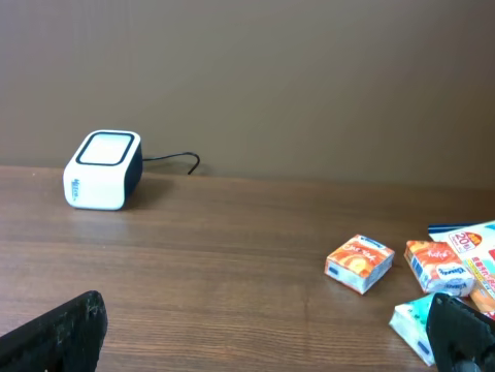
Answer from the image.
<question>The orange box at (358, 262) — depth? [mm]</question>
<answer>375 mm.</answer>
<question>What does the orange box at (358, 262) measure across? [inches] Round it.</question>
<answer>2 in.</answer>
